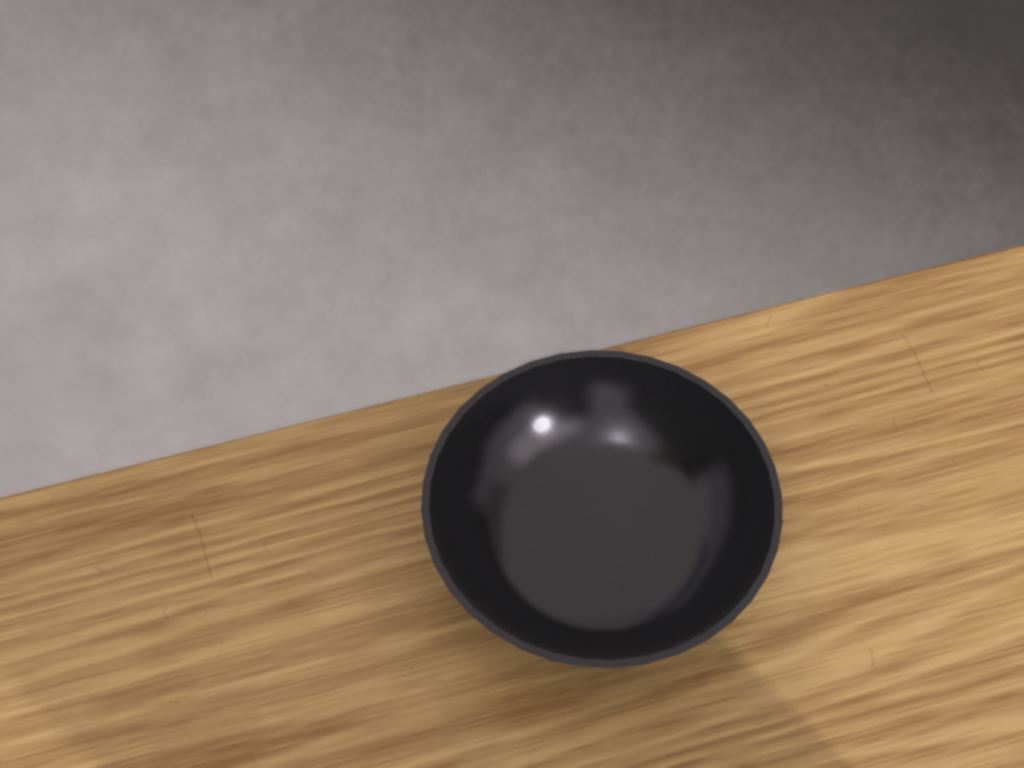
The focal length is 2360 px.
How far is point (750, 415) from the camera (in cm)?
94.6
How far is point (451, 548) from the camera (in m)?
0.888
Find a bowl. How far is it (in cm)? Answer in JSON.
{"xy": [602, 509], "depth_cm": 91.9}
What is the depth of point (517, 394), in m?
0.918
